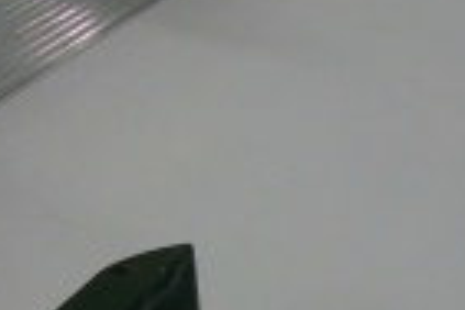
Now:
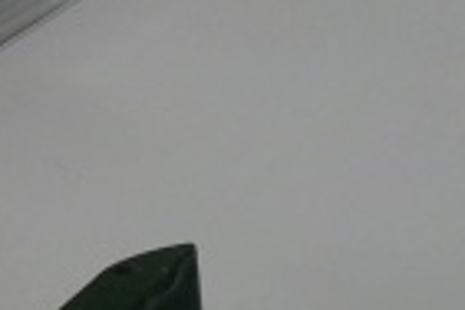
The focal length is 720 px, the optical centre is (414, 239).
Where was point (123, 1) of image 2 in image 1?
[116, 58]
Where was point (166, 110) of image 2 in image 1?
[159, 163]
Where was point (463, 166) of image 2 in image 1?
[440, 215]
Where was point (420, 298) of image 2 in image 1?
out of view
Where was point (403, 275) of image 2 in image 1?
out of view
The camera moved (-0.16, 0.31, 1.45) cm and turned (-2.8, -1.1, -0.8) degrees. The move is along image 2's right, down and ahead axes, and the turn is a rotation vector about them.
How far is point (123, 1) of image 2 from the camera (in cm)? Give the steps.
In image 1: (116, 58)
Lens distortion: small
Corrected for the turn = (116, 58) rotated by (2.8, 1.1, 0.8) degrees = (131, 18)
Parallax in y = 18 - 1 = 17 px
Pixels from centre = 18 - 239 = -221 px
Depth = (focal length · move down - pixels from centre · move ahead) / parallax = (720 · 0.31 - (-221) · 1.45) / 17 = (223.2 - (-320.45)) / 17 = 543.65 / 17 = 32.0 cm
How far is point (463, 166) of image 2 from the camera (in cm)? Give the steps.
In image 1: (440, 215)
Lens distortion: small
Corrected for the turn = (440, 215) rotated by (2.8, 1.1, 0.8) degrees = (455, 180)
Parallax in y = 180 - 166 = 14 px
Pixels from centre = 180 - 239 = -59 px
Depth = (focal length · move down - pixels from centre · move ahead) / parallax = (720 · 0.31 - (-59) · 1.45) / 14 = (223.2 - (-85.55)) / 14 = 308.75 / 14 = 22.1 cm
